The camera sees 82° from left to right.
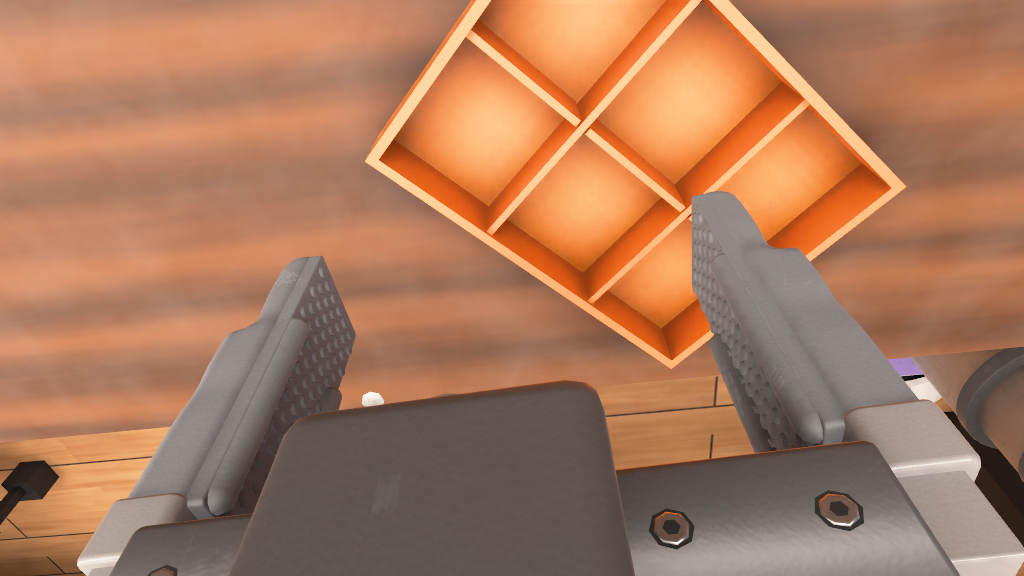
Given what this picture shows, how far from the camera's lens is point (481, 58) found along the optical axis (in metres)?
0.240

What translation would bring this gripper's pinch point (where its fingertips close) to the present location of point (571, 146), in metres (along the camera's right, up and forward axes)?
(0.027, 0.058, 0.103)

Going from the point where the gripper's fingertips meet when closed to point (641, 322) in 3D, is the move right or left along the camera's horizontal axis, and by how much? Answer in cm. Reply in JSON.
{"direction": "right", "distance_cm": 6.7}

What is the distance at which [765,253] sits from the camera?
11.9 centimetres

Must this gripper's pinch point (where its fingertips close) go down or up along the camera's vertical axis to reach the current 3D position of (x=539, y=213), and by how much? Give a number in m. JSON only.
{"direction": "up", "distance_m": 0.031}

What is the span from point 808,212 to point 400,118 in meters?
0.190

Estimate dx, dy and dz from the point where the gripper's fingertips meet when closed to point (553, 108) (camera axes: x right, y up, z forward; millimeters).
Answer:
(16, 64, 69)

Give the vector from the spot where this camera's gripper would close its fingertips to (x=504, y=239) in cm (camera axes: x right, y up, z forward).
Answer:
(-0.3, 1.7, 10.7)

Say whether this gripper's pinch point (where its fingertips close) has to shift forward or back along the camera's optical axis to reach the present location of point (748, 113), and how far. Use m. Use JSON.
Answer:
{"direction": "forward", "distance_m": 0.094}

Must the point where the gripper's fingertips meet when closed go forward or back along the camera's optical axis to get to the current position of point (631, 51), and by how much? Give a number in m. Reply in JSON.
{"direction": "forward", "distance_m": 0.070}

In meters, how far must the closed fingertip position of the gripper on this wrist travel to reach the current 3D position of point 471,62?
0.122

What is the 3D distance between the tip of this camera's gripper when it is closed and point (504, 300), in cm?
15.9

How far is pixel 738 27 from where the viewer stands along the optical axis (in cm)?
20.9

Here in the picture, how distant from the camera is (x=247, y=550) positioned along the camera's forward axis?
0.154 ft

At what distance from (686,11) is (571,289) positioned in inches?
4.90

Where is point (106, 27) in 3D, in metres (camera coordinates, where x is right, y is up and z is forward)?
(-0.165, 0.106, 0.240)

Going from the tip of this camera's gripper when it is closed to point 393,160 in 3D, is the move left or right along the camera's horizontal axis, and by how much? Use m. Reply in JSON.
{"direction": "left", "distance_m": 0.049}

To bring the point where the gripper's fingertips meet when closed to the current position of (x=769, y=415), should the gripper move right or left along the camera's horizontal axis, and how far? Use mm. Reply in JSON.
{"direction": "right", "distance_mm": 48}

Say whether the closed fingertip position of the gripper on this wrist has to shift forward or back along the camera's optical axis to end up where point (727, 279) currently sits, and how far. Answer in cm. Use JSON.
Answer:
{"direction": "back", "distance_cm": 4.1}
